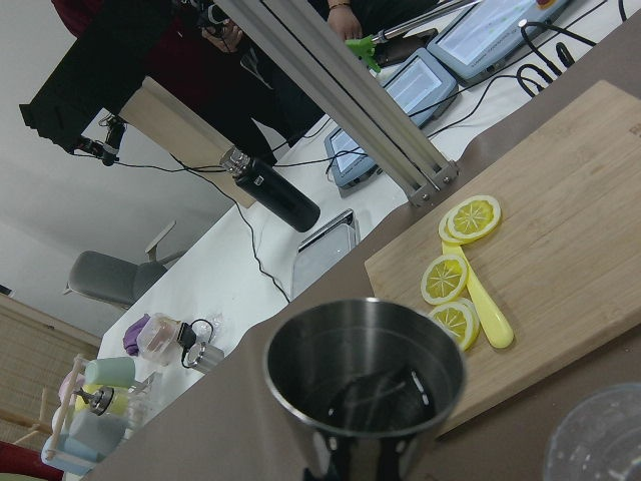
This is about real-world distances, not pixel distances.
Pixel (x=39, y=465) lies at a distance from pixel (x=22, y=216) of about 1895 millimetres.
The estimated depth of pixel (x=396, y=360) from the camera is 196 millimetres.
Of pixel (x=22, y=196) and pixel (x=584, y=464), the more remote from the camera is pixel (x=22, y=196).
From the lens, pixel (x=39, y=465) is about 1038 millimetres away.
Seen from the camera, pixel (x=370, y=74) lies at a depth of 489 millimetres.
Along the camera's viewing axis, pixel (x=589, y=227) is 401 millimetres out.
